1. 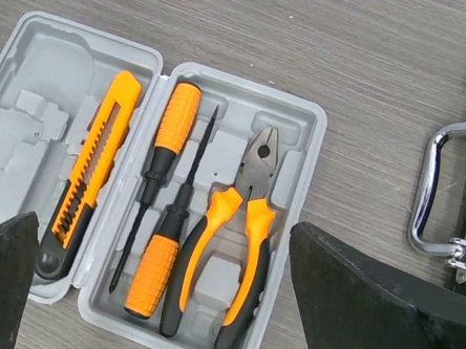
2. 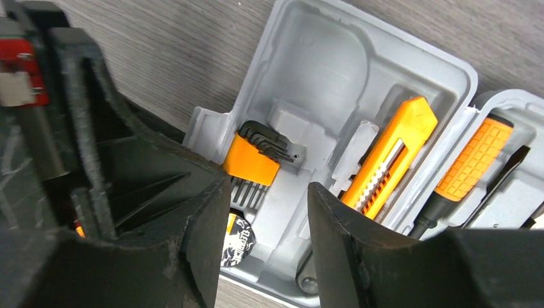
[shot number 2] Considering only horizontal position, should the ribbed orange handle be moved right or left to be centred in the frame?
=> Left.
